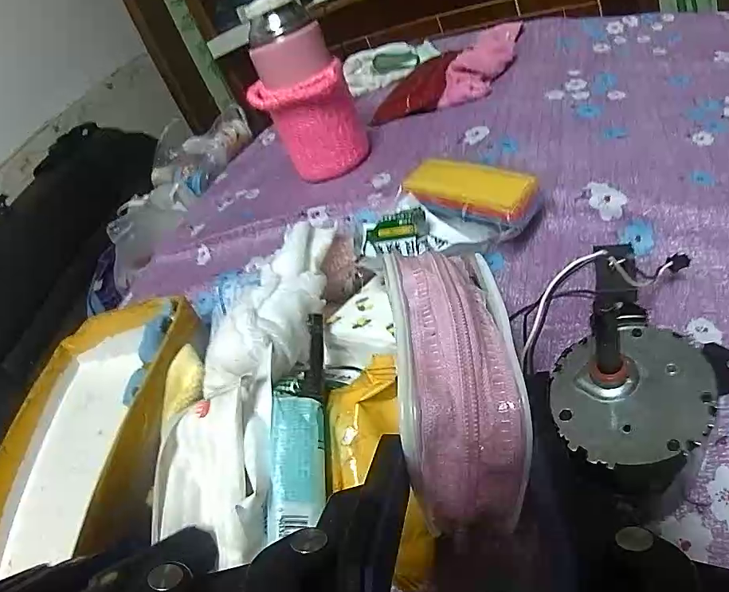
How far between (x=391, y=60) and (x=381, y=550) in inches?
25.42

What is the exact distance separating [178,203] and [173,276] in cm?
83.5

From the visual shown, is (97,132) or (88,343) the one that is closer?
(88,343)

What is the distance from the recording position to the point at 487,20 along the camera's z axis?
3.640ft

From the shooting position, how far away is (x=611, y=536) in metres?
0.07

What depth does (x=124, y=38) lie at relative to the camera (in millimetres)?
1493

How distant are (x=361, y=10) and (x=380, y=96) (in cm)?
79.5

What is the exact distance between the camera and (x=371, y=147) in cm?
47.8

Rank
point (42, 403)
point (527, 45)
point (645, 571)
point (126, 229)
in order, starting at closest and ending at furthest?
point (645, 571) → point (42, 403) → point (527, 45) → point (126, 229)

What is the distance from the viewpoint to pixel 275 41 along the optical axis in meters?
0.38

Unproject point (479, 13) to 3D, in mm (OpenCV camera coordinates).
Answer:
(257, -725, 1107)

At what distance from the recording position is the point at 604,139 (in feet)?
1.12

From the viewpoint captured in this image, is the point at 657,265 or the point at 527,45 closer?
the point at 657,265

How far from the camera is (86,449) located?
31.4cm

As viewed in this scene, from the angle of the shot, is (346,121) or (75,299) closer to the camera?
(346,121)

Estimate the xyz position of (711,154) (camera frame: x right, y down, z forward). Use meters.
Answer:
(0.243, -0.108, 0.285)

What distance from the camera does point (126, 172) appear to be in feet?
4.48

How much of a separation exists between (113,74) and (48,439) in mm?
1606

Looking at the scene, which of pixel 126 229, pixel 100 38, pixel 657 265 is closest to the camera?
pixel 657 265

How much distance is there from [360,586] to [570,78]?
51.8cm

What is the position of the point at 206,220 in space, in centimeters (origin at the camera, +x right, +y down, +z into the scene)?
(-17.6, -8.3, 52.9)

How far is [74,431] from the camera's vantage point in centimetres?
33.4

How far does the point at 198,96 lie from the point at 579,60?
5.005 ft
